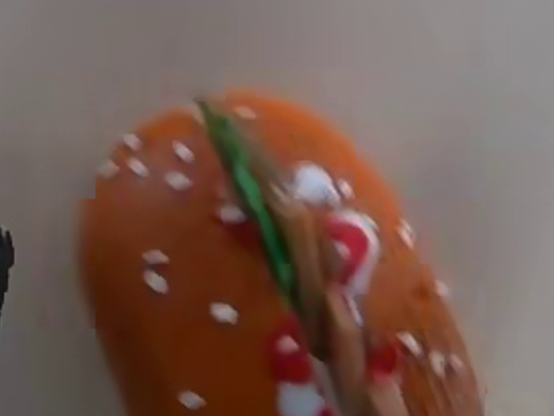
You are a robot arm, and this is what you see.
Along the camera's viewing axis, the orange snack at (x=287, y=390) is 0.094 meters out.
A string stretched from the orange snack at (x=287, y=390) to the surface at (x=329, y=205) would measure 0.024 meters.
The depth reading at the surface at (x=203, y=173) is 0.100 meters.
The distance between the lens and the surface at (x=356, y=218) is 0.104 meters.
